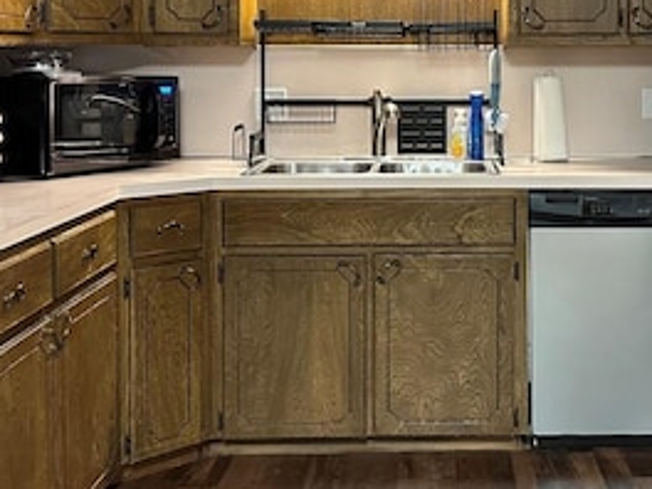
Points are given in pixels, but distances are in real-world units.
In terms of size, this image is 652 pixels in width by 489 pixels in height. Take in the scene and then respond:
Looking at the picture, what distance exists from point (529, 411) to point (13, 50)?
211 cm

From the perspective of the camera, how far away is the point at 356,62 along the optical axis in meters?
4.09

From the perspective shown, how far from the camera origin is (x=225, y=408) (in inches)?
145

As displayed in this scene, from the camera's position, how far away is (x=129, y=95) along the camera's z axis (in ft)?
12.2

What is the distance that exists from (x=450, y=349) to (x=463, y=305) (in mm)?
147

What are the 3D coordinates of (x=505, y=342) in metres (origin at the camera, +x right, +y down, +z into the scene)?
(0.57, 0.31, 3.58)

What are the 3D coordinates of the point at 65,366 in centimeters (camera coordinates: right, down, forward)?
(-64, 30, 294)

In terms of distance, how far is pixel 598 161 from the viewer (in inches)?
155

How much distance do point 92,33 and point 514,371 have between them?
173cm

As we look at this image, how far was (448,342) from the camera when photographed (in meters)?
3.60

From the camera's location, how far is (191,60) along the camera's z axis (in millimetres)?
4140

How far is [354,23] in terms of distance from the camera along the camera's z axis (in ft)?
13.1

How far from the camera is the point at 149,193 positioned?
341cm

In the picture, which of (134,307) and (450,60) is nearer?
(134,307)

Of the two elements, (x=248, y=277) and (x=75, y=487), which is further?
(x=248, y=277)

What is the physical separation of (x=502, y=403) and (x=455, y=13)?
1.40 metres

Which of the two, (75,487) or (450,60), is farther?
(450,60)

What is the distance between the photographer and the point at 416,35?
4.00m

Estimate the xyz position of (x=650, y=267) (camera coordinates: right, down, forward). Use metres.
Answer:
(1.01, 0.08, 3.46)

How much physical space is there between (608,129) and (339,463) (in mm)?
1520

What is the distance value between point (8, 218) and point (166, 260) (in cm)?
83
